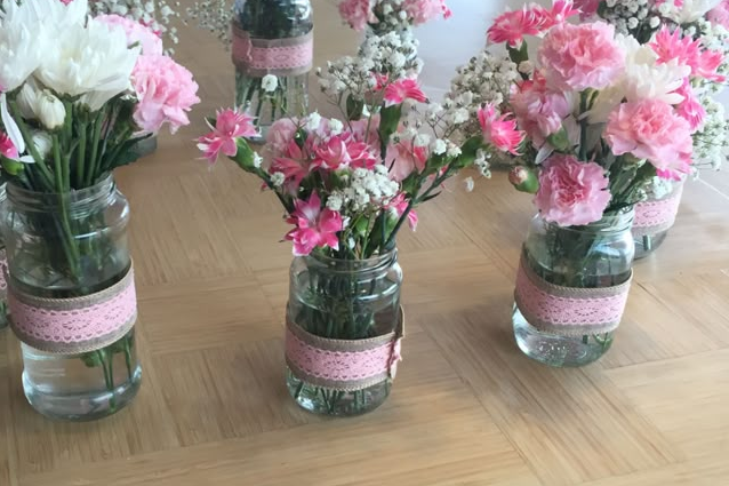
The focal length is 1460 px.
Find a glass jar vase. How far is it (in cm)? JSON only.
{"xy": [73, 300], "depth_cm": 92.1}
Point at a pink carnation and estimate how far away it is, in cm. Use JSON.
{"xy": [581, 56], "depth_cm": 90.2}
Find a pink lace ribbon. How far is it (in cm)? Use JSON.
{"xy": [73, 318], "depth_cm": 92.6}
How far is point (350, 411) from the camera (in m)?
0.994
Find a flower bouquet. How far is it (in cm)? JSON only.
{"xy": [345, 224], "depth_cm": 89.3}
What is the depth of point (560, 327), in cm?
102.3
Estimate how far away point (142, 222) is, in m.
1.221
